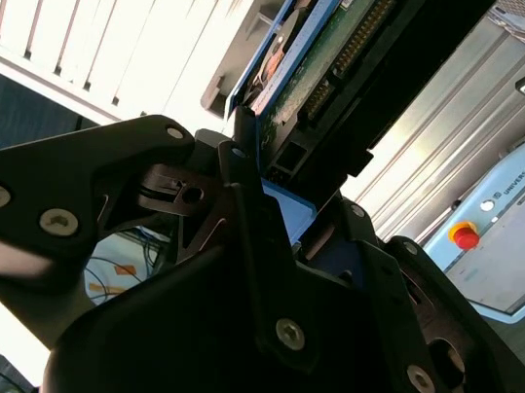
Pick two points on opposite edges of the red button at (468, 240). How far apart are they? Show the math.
Actual size ≈ 3.2 cm
Edge pixels: (457, 230), (475, 247)
Apparent size = √((475 - 457)² + (247 - 230)²) = 25 px
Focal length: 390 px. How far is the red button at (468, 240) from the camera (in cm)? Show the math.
Depth = focal length · actual size / apparent size = 390 · 3.2 / 25 = 49.9 cm
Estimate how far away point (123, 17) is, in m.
0.450
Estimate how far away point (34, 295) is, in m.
0.069
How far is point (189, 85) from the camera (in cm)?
48.6
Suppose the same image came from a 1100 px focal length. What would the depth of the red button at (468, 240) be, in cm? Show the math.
Depth = focal length · actual size / apparent size = 1100 · 3.2 / 25 = 140.8 cm
